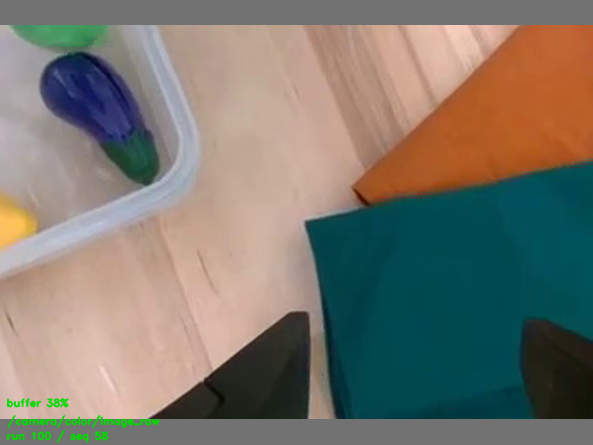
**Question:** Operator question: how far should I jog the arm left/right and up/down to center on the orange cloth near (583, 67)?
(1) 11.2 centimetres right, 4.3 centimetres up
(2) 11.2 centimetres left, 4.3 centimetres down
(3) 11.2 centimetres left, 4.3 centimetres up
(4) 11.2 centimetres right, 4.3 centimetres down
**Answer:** 1

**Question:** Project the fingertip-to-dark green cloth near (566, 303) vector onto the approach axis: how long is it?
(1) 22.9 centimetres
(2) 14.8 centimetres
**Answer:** 2

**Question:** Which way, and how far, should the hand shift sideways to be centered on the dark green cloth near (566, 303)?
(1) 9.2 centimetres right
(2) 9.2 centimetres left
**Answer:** 1

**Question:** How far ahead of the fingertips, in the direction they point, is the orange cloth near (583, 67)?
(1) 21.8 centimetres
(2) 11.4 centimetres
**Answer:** 1

